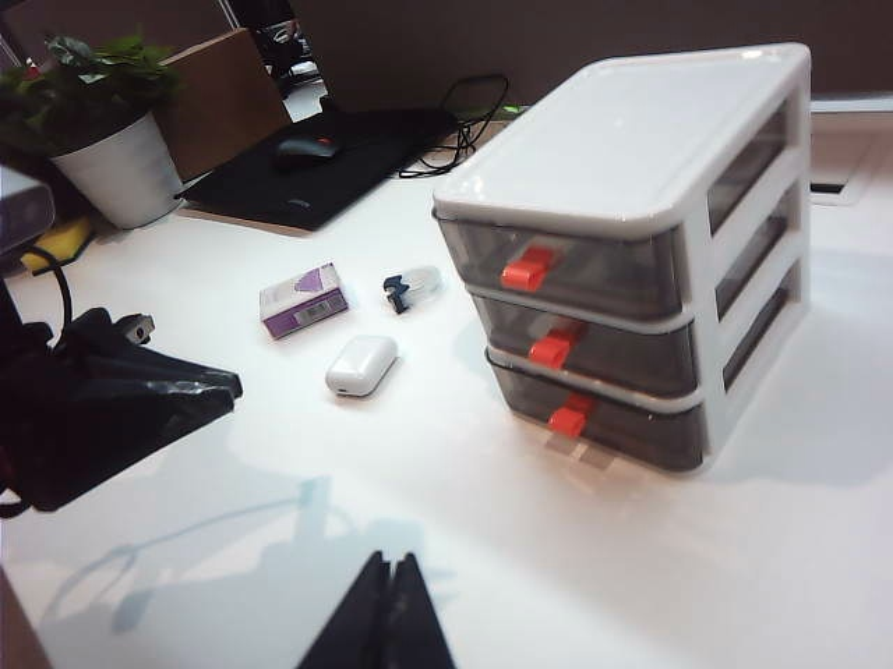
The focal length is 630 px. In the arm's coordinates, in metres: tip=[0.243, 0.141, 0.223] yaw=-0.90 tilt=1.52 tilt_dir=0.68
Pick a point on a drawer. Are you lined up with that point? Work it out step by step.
Drawer: at (649, 363)
Where the gripper would land if lowered vertically: below the image
Error right in the image: about 0.067 m
Error up in the image: about 0.178 m
Image right, in the arm's axes = (cos(yaw), sin(yaw)) = (cos(-0.90), sin(-0.90)) = (0.622, -0.783)
Image up, in the arm's axes = (-sin(yaw), cos(yaw)) = (0.783, 0.622)
Move = error right * image right + error up * image up = 0.067 * (0.622, -0.783) + 0.178 * (0.783, 0.622) = (0.181, 0.058) m
New position = tip + move = (0.243, 0.141) + (0.181, 0.058) = (0.424, 0.199) m
Distance to move = sqrt(0.181^2 + 0.058^2) = 0.190 m
Lined up (within 0.02 m)? 0.190 >= 0.02, so no
